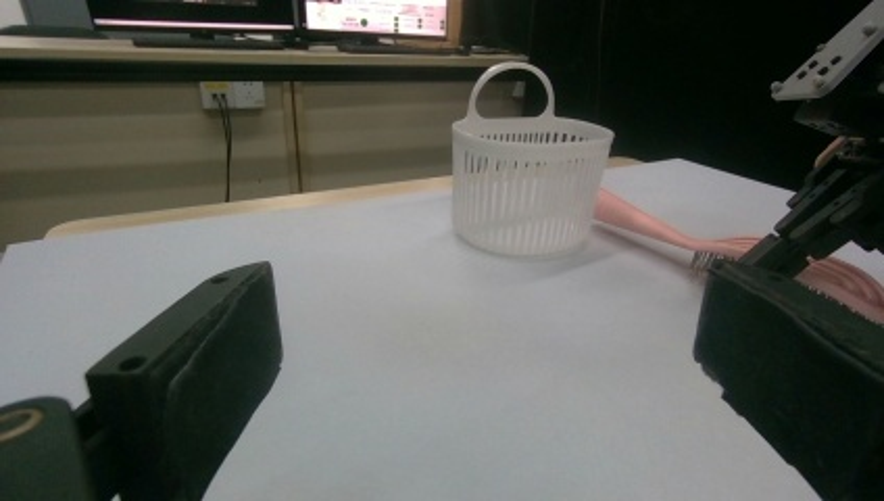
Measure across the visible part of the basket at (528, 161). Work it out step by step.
Actual span ~ 11.8 cm
Edge pixels: (452, 144), (598, 179)
Span in pixels = sqrt((598 - 452)**2 + (179 - 144)**2) = 150 px
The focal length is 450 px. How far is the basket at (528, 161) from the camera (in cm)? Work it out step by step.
Distance from the camera = focal length * actual span / span in pixels = 450 * 11.8 / 150 = 35.4 cm
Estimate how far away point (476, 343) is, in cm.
26.5
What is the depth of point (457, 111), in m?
1.649
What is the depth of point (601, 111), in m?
1.466
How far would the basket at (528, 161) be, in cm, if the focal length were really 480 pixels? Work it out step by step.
Distance from the camera = focal length * actual span / span in pixels = 480 * 11.8 / 150 = 37.8 cm
